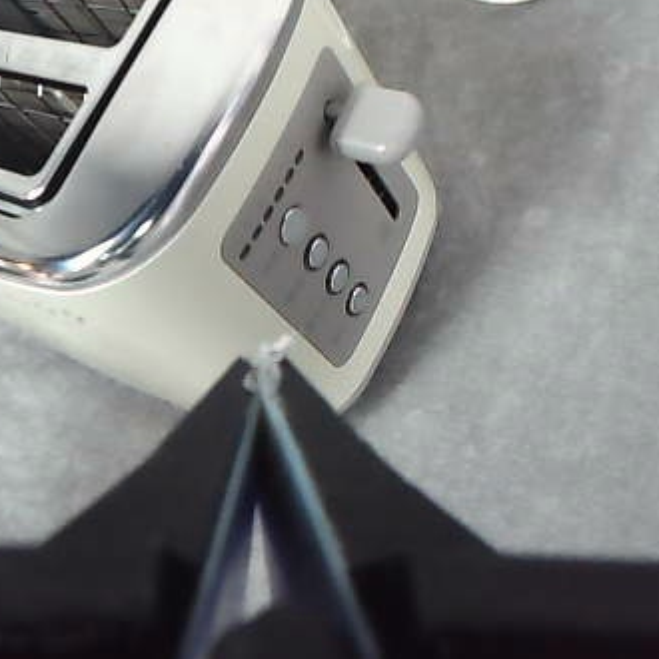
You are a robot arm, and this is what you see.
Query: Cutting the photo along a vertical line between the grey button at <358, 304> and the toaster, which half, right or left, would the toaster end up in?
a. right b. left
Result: b. left
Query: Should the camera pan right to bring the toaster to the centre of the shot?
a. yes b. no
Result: b. no
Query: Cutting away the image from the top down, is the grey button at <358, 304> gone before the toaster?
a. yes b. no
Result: b. no
